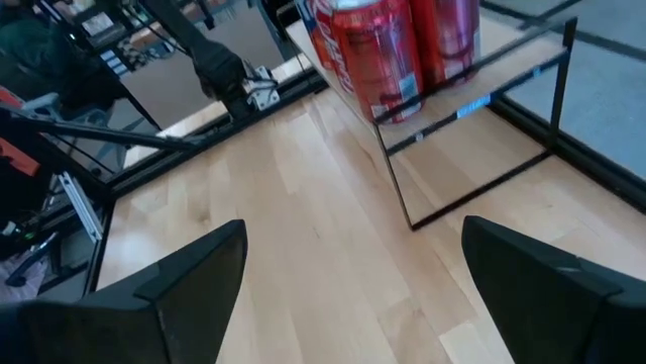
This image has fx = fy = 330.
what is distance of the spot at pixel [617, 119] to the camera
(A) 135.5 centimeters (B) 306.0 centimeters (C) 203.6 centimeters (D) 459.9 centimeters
A
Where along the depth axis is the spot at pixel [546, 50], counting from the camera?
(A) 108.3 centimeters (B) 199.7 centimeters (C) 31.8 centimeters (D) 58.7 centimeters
C
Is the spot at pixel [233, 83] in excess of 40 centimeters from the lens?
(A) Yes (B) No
A
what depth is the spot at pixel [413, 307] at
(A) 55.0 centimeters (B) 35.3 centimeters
B
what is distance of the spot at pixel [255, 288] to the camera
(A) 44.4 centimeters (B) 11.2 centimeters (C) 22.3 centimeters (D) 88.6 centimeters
A
